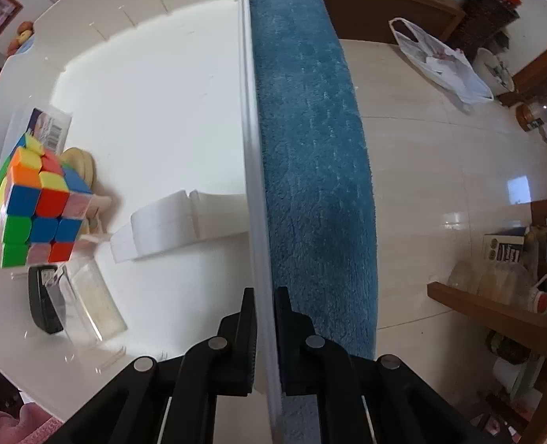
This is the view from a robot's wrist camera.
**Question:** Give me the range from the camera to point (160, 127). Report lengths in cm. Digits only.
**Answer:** 14.5

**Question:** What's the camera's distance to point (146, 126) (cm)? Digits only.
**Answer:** 14.6

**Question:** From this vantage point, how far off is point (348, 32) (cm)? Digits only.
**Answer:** 76.6

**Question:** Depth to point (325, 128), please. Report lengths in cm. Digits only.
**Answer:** 13.1

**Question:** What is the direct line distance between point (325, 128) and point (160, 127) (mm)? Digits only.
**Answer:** 108

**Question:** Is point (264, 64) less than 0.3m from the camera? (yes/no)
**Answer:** yes

